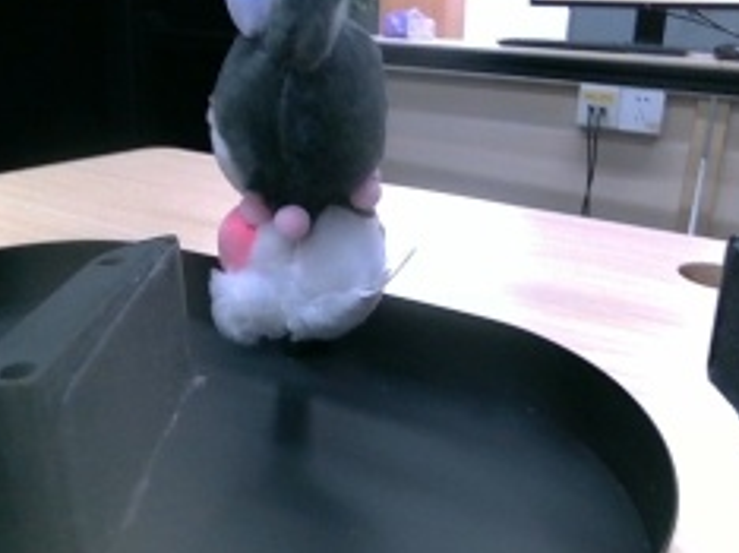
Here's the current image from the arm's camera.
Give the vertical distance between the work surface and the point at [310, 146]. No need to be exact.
10 centimetres.
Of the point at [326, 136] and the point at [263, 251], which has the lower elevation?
The point at [263, 251].
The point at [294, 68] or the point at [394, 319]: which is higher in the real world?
The point at [294, 68].
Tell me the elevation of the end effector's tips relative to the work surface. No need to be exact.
10 centimetres.
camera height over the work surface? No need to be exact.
14 centimetres.
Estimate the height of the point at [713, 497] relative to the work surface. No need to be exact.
0 centimetres.
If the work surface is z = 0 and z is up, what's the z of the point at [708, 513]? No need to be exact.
0 centimetres.
